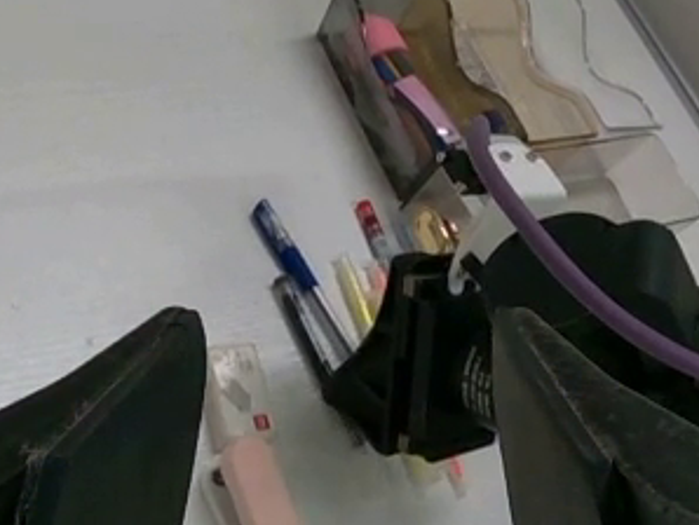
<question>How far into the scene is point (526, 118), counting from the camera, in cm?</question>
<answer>62.7 cm</answer>
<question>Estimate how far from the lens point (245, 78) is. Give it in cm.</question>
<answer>61.8 cm</answer>
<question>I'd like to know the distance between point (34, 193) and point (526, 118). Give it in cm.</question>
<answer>32.4 cm</answer>
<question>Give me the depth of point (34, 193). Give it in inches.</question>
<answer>19.9 in</answer>
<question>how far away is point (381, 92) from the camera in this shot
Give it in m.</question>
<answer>0.616 m</answer>
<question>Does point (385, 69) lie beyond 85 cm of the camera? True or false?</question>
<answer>false</answer>
